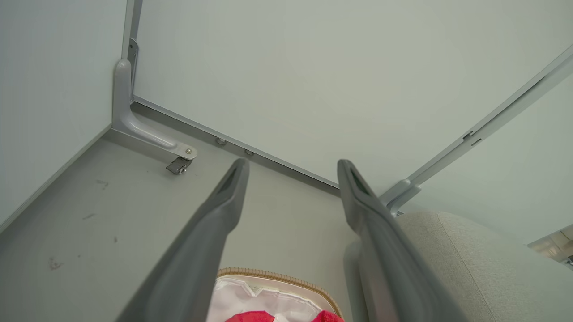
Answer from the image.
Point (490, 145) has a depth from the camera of 704 millimeters.
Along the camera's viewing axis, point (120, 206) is 475 millimeters out.
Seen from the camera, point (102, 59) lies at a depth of 369 millimeters.
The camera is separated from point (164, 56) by 531 millimeters.
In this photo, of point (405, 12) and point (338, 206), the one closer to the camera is point (405, 12).
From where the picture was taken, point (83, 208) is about 436 millimeters away.
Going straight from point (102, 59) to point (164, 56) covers 180 millimeters.
